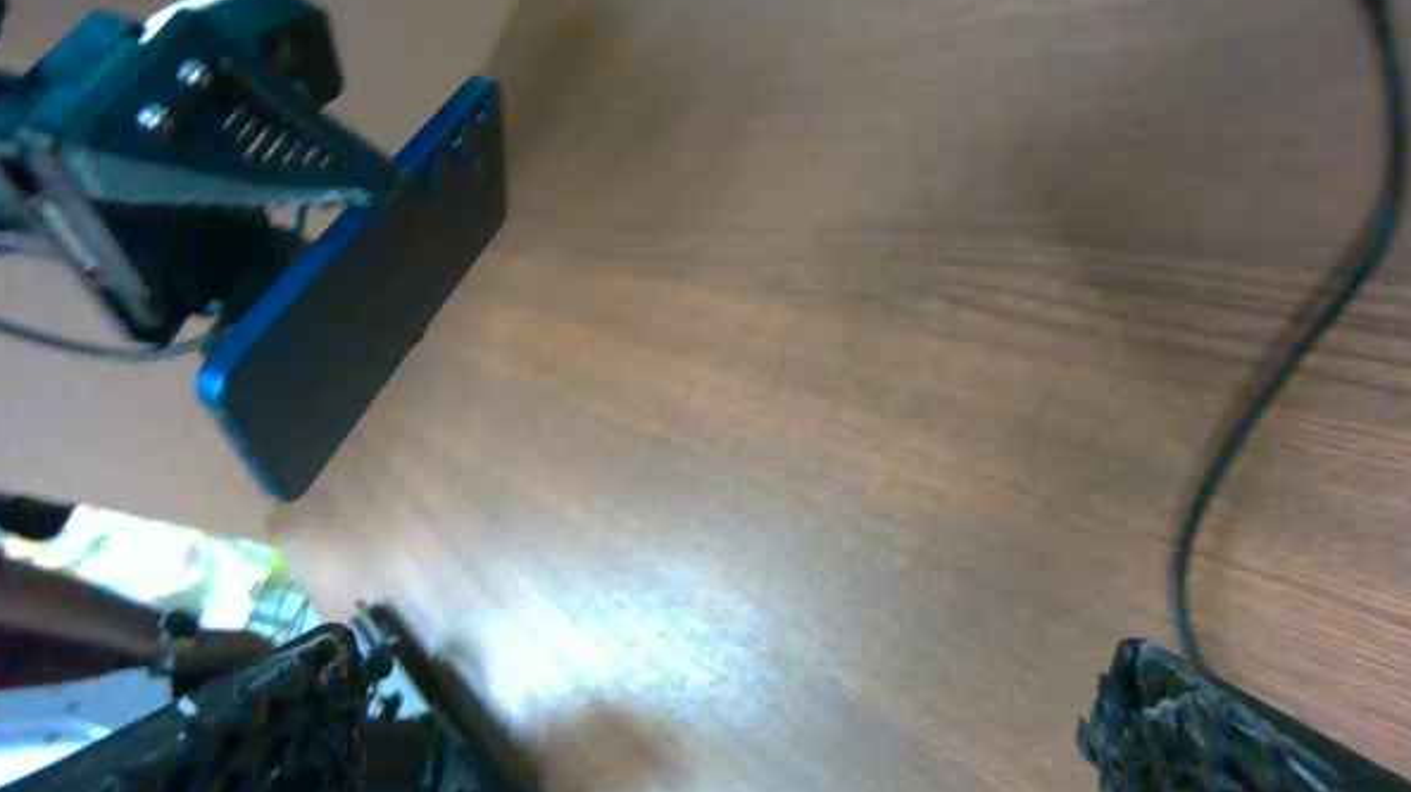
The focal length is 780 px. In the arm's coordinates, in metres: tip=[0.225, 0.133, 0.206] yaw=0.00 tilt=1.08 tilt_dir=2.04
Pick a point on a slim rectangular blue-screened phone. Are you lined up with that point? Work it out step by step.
Slim rectangular blue-screened phone: at (300, 365)
Going straight down, the gripper lands at: (1187, 748)
Gap right in the picture ≈ -0.169 m
Gap up in the picture ≈ 0.100 m
Picture right, in the arm's axes = (cos(yaw), sin(yaw)) = (cos(0.00), sin(0.00)) = (1.000, 0.000)
Picture up, in the arm's axes = (-sin(yaw), cos(yaw)) = (0.000, 1.000)
Move = gap right × picture right + gap up × picture up = -0.169 × (1.000, 0.000) + 0.100 × (0.000, 1.000) = (-0.169, 0.100) m
Target = tip + move = (0.225, 0.133) + (-0.169, 0.100) = (0.056, 0.233) m
Length of the move = √((-0.169)² + 0.100²) = 0.196 m
Lined up (within 0.02 m)? 0.196 ≥ 0.02, so no
